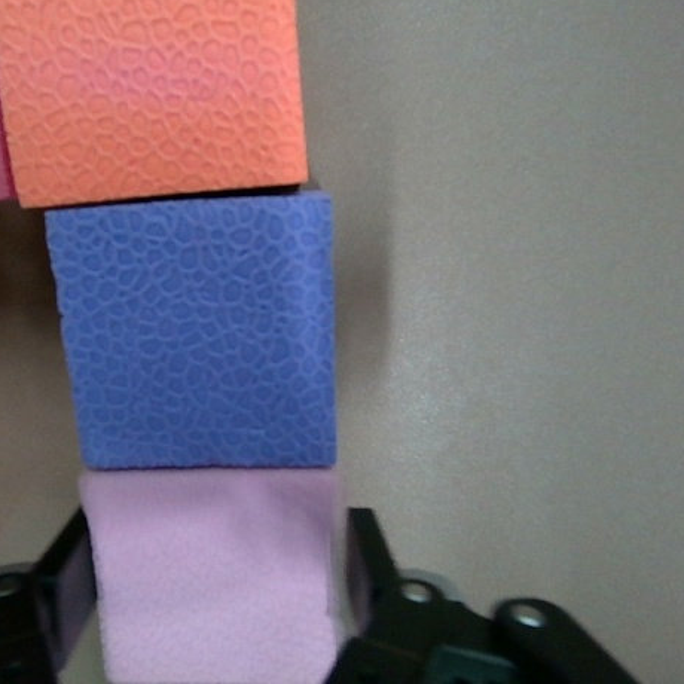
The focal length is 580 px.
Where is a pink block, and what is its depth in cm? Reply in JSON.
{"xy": [213, 579], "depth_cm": 13.5}
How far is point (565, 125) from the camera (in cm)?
16.1
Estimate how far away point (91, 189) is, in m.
0.11
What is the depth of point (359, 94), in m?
0.16
